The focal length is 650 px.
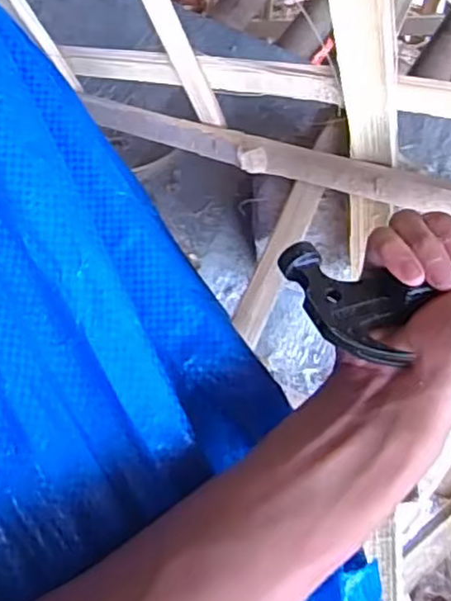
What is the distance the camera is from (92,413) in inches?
12.94

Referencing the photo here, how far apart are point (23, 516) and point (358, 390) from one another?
168mm

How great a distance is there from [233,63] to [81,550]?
0.279 m

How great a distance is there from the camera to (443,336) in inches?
11.82

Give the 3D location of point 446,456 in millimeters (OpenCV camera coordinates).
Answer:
(155, 104, 486)

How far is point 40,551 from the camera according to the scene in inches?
12.67

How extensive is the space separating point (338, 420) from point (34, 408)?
0.473 ft

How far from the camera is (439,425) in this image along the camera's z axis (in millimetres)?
295

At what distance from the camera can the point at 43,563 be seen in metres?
0.321

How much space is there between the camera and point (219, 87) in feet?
1.341

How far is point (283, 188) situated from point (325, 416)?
19.6cm

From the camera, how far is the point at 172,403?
1.063ft

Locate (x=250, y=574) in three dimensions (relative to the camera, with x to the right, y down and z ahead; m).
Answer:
(0.009, 0.105, 0.276)

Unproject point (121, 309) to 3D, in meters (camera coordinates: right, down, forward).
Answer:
(-0.051, 0.002, 0.319)

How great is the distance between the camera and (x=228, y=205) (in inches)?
21.50

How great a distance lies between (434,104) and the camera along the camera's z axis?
35.5 centimetres
